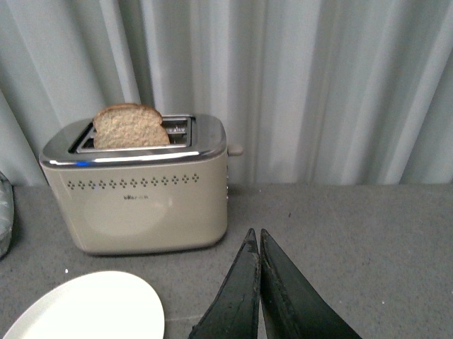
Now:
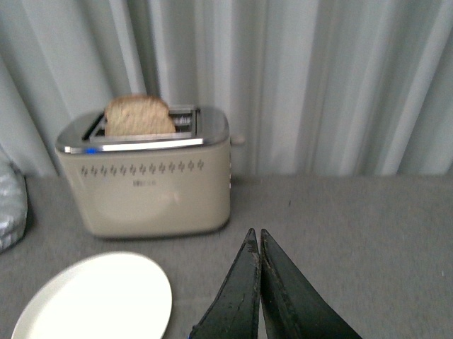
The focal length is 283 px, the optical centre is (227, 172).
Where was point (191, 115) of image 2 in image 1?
[186, 124]
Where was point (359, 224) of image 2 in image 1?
[362, 238]
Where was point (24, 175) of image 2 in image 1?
[12, 184]
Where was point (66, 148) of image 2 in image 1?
[51, 161]
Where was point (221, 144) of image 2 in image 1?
[217, 155]
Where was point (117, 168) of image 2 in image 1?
[106, 181]
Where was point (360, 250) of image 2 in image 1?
[364, 266]
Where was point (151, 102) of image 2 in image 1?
[143, 112]
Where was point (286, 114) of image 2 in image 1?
[285, 121]
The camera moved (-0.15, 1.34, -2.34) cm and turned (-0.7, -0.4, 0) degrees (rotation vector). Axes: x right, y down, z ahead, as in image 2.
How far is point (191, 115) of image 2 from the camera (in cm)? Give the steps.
Match in image 1: (186, 124)
Lens distortion: small
With the camera's turn undone = (186, 124) rotated by (0.7, 0.4, 0) degrees = (188, 120)
Shift in y = 120 − 115 = 5 px, too small to triangulate
Depth ≈ 46.8 cm
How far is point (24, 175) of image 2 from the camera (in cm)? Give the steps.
Match in image 1: (12, 184)
Lens distortion: small
With the camera's turn undone = (12, 184) rotated by (0.7, 0.4, 0) degrees = (15, 180)
Shift in x = 15 − 24 = -9 px, too small to triangulate
Depth ≈ 63.2 cm
